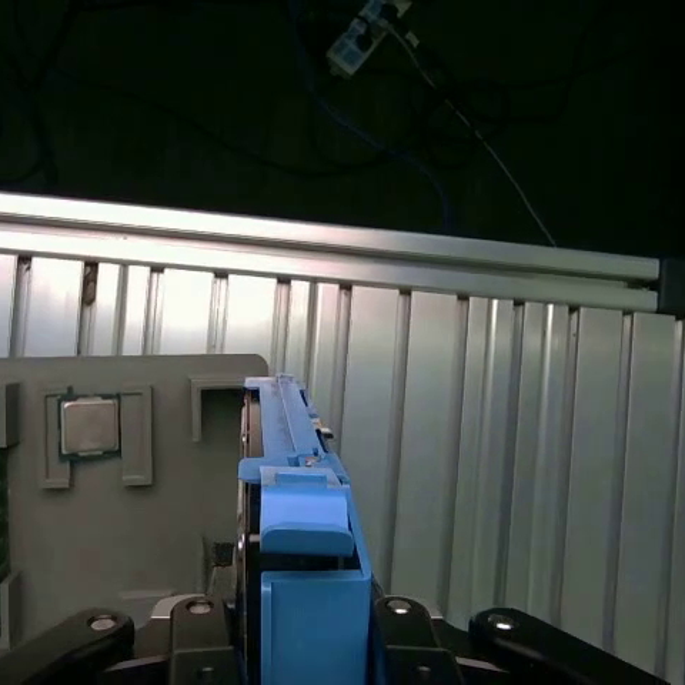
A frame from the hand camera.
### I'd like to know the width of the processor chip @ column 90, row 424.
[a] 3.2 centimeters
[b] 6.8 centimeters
a

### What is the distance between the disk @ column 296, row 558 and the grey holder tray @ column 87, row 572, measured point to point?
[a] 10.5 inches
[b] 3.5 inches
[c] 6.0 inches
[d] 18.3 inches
a

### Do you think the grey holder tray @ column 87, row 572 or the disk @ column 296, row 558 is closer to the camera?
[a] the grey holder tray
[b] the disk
b

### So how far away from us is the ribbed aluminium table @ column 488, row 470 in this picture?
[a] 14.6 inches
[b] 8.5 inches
a

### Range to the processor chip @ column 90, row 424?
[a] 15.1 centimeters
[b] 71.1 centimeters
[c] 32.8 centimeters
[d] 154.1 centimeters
c

